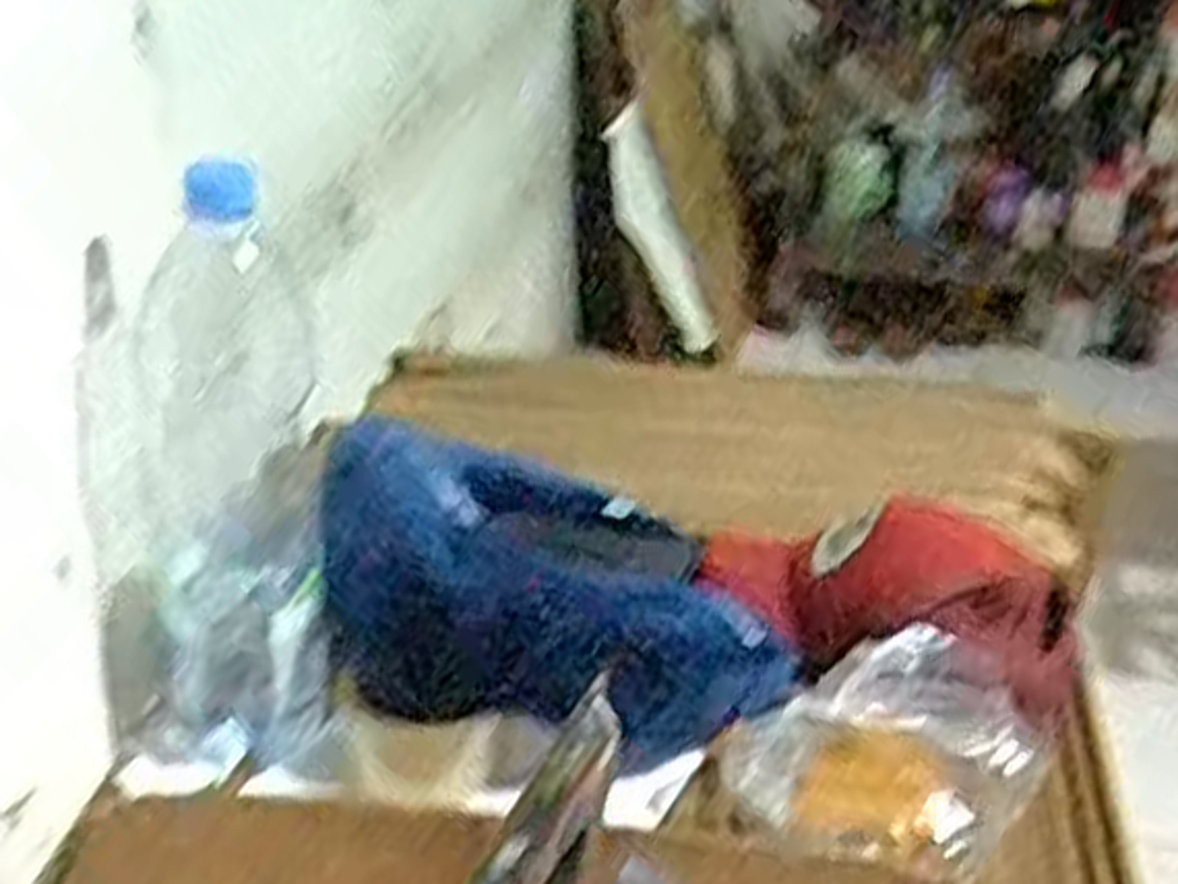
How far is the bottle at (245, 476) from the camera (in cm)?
87.9
